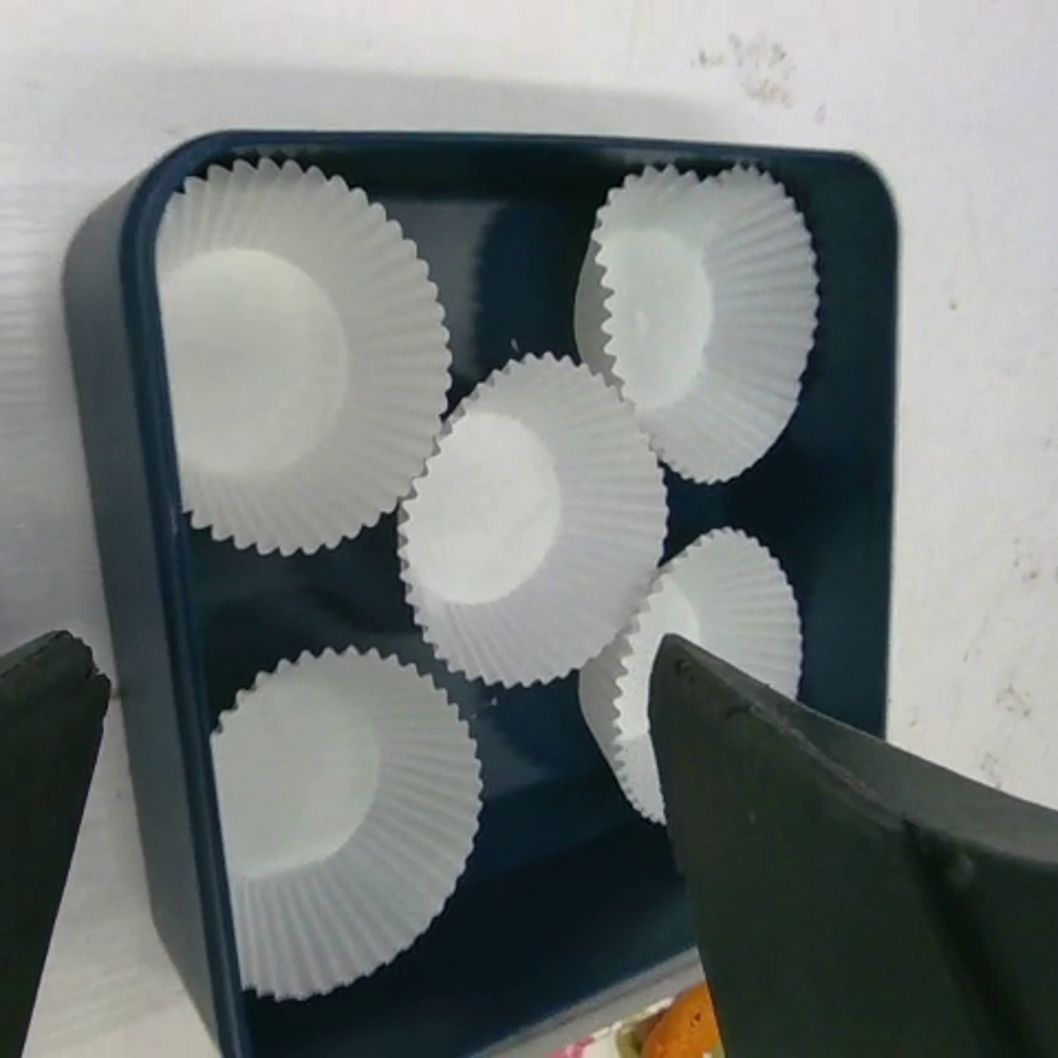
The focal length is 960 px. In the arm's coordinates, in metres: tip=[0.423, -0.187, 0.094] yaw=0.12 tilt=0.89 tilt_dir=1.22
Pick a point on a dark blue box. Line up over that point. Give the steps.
Dark blue box: at (563, 924)
Going straight down, the gripper lands at: (214, 581)
Offset right in the image ≈ 0.081 m
Offset up in the image ≈ -0.089 m
Image right, in the arm's axes = (cos(yaw), sin(yaw)) = (cos(0.12), sin(0.12)) = (0.993, 0.120)
Image up, in the arm's axes = (-sin(yaw), cos(yaw)) = (-0.120, 0.993)
Move = offset right × image right + offset up × image up = 0.081 × (0.993, 0.120) + (-0.089) × (-0.120, 0.993) = (0.091, -0.079) m
Goal = tip + move = (0.423, -0.187) + (0.091, -0.079) = (0.514, -0.266) m
Distance to move = √(0.091² + (-0.079)²) = 0.121 m
Lined up before the move (within 0.02 m)? 0.121 ≥ 0.02, so no
